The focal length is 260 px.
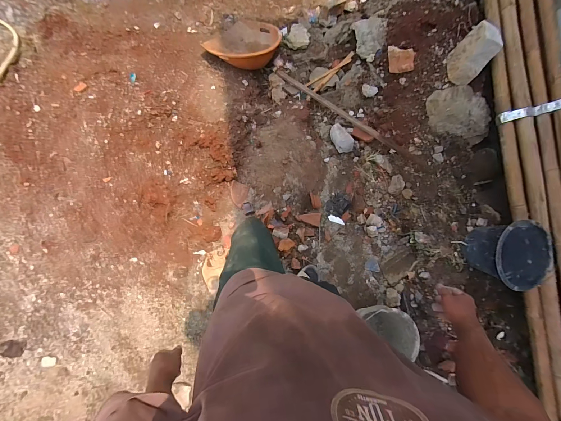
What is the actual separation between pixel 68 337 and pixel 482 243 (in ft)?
5.643

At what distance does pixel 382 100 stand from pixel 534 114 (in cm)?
65.6

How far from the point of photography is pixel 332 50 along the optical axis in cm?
163.1

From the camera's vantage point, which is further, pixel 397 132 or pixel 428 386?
pixel 397 132

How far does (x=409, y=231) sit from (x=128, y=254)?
129.1 cm

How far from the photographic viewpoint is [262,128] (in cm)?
140.2

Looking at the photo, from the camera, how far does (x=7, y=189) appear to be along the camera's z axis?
3.671 feet

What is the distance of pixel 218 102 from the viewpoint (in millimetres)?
1498

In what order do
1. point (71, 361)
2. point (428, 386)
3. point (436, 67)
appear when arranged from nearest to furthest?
point (428, 386) → point (71, 361) → point (436, 67)

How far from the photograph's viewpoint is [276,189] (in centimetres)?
130.9

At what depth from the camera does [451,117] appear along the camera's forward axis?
130.0 cm

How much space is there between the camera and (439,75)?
4.271 feet

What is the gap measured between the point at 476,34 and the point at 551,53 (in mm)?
318

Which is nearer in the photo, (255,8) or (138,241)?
(138,241)

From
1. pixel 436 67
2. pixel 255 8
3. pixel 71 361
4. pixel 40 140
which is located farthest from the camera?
pixel 255 8

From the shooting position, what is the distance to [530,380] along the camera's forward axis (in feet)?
3.834

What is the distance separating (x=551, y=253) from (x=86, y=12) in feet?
8.962

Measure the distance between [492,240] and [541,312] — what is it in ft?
1.403

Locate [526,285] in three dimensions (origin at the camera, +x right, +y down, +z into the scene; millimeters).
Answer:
(1045, 317, 1122)

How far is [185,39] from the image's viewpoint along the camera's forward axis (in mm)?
1662

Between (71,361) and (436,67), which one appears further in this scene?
(436,67)

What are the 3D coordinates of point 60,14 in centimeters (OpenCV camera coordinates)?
(-127.3, -113.3, 152.6)

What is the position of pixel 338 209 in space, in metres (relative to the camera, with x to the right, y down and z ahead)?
(0.293, -0.003, 1.332)
